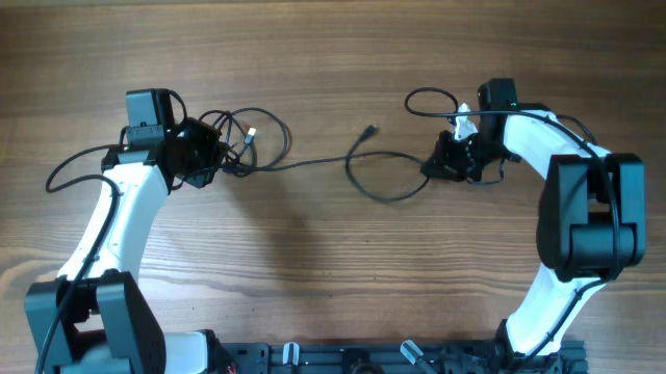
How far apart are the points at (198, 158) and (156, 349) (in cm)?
33.6
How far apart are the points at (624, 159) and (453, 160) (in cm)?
35.1
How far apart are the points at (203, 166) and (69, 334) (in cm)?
35.1
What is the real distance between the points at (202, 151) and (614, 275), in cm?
57.9
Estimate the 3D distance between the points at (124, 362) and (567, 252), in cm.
44.9
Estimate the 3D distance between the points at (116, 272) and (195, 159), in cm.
31.7
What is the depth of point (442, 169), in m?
0.847
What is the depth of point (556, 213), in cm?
50.2
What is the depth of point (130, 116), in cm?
63.9
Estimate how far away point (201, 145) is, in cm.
74.4
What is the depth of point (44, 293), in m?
0.420
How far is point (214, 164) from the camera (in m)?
0.777
